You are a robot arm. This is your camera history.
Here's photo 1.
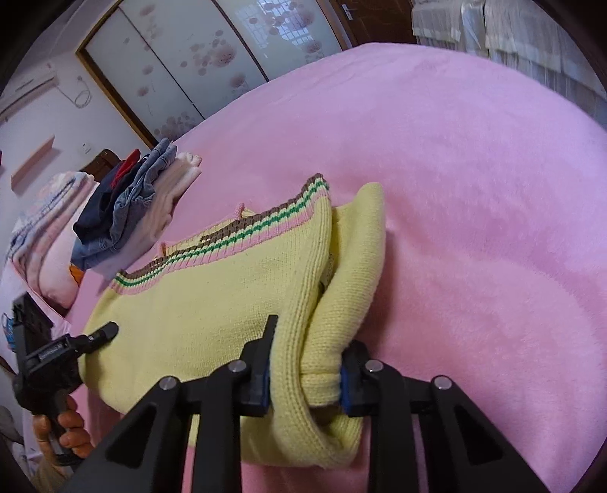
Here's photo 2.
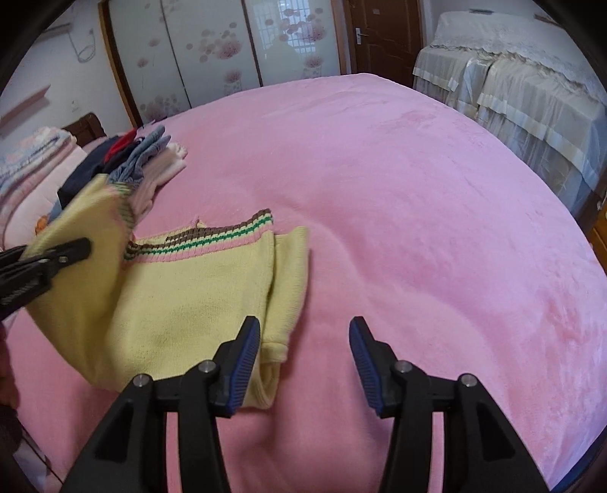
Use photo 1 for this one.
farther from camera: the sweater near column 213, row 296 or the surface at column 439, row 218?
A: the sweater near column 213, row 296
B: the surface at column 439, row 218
A
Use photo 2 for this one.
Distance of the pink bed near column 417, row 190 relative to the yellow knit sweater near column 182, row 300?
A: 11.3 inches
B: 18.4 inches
A
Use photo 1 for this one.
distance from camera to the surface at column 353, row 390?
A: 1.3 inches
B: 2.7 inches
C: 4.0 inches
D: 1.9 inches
B
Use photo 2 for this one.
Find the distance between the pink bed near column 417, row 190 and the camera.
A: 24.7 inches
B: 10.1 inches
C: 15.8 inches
B
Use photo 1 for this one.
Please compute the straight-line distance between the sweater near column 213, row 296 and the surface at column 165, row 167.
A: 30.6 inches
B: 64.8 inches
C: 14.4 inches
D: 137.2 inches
C
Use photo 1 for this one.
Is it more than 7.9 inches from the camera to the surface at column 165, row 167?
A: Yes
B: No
A
